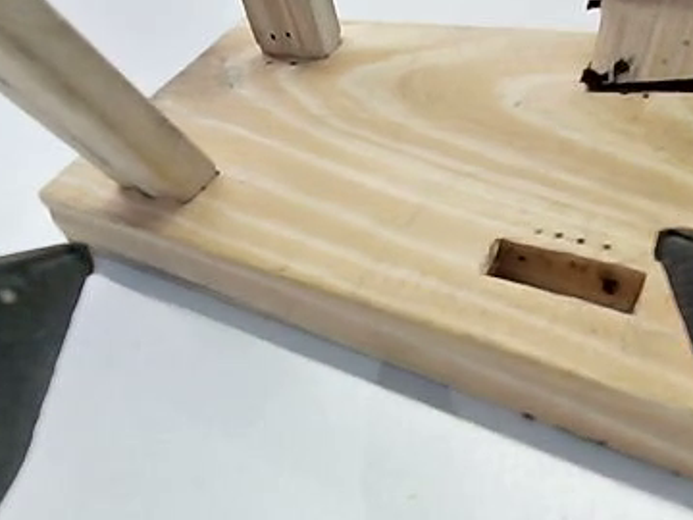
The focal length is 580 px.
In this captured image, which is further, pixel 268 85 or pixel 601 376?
pixel 268 85

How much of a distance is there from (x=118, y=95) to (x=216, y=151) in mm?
53

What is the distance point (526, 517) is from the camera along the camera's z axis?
0.145 metres

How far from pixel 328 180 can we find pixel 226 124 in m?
0.064

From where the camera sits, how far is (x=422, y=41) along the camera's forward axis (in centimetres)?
24.6

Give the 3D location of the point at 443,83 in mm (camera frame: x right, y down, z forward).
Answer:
(38, -68, 223)

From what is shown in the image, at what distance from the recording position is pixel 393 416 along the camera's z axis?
0.548 ft

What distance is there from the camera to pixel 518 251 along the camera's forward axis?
166 mm

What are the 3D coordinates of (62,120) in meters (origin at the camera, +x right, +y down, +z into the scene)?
(-0.087, -0.043, 0.175)

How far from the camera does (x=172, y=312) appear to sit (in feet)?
0.685

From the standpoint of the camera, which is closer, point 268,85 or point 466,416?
point 466,416

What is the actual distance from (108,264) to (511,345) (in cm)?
16.3

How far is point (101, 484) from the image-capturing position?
17.5 cm

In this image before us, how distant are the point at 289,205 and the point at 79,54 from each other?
78 millimetres

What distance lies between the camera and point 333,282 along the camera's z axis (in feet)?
0.557

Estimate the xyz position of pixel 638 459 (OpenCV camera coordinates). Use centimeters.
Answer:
(7.2, 4.9, 14.9)

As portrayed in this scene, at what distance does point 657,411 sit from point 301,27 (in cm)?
19.8

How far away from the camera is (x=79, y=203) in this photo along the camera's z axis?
22.2cm

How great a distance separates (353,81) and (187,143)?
3.00 inches

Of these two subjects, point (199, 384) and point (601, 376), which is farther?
point (199, 384)

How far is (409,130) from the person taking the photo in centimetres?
20.8
